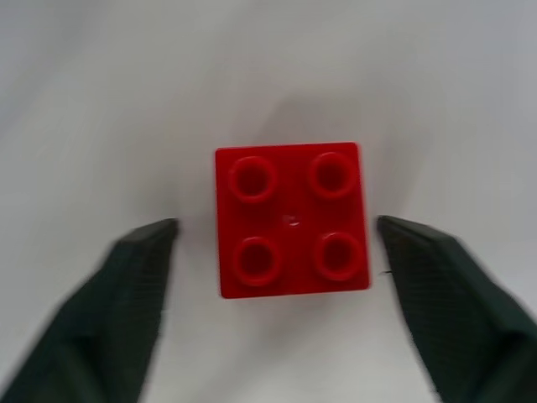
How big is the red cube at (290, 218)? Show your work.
Physical size ≈ 4.0 cm
Edges: (287, 145), (295, 293)
Size in pixels = √((295 − 287)² + (293 − 145)²) = 148 px
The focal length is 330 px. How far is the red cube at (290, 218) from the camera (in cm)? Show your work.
Distance = focal length × physical size / size in pixels = 330 × 4.0 / 148 = 8.9 cm
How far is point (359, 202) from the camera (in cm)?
9.0
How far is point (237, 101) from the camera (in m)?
0.119
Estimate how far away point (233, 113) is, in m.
0.118
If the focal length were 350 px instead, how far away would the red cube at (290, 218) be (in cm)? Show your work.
Distance = focal length × physical size / size in pixels = 350 × 4.0 / 148 = 9.5 cm
